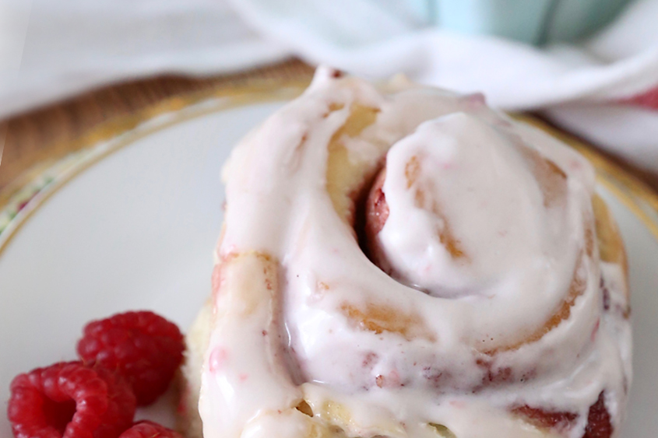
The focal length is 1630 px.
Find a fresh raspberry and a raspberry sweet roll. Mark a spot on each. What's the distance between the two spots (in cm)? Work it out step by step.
Fresh raspberry: pixel (69, 415), depth ≈ 33.3 cm
Raspberry sweet roll: pixel (405, 335), depth ≈ 30.2 cm
Difference across the image ≈ 7.1 cm
Depth difference = 33.3 − 30.2 = 3.1 cm
Total distance = √(difference across the image² + depth difference²) = √(7.1² + 3.1²) = 7.7 cm
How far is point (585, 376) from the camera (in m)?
0.32
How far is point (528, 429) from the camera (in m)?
0.31
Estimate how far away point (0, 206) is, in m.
0.38
